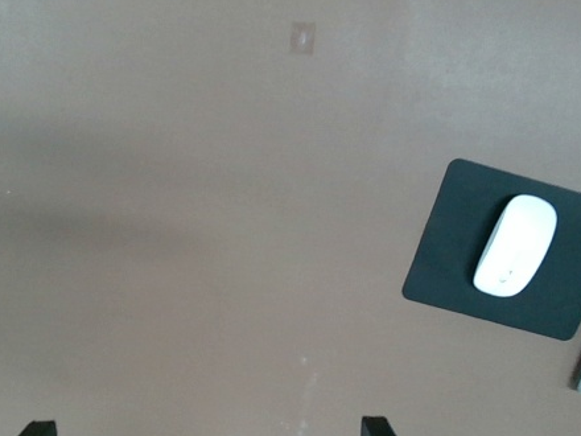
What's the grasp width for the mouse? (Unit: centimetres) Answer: 5.9
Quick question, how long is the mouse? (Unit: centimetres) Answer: 11.2
